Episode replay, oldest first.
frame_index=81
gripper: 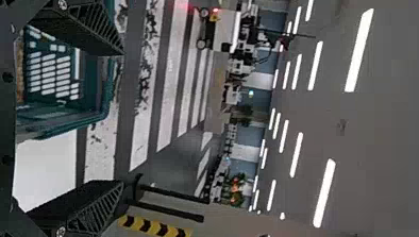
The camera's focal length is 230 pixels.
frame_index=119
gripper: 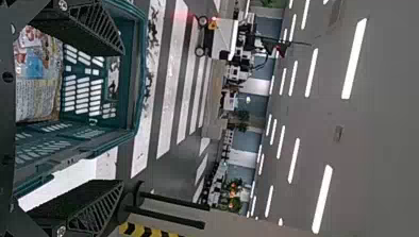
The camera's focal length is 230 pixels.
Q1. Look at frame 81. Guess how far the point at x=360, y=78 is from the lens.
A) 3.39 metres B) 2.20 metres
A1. A

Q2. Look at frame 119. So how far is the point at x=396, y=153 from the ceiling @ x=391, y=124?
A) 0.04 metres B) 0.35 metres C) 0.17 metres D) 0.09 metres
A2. B

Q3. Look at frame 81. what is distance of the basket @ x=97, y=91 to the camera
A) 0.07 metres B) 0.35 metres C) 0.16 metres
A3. B

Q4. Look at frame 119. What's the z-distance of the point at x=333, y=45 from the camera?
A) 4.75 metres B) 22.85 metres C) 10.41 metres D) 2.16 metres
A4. A

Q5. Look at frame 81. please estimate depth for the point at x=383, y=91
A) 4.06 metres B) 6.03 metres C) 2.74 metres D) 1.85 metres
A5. C

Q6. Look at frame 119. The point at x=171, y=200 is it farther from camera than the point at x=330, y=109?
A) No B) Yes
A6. A

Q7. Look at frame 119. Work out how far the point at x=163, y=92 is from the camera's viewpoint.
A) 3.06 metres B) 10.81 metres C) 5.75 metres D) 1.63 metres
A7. A

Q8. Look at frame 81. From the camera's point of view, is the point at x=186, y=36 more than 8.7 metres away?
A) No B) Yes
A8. A

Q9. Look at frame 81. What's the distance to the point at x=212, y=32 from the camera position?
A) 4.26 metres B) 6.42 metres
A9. A

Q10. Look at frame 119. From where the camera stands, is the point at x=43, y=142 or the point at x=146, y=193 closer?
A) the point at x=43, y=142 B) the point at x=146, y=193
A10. A

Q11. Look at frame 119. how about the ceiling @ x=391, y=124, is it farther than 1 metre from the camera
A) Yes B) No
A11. A

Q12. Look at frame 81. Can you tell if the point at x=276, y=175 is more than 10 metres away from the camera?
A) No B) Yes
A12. A

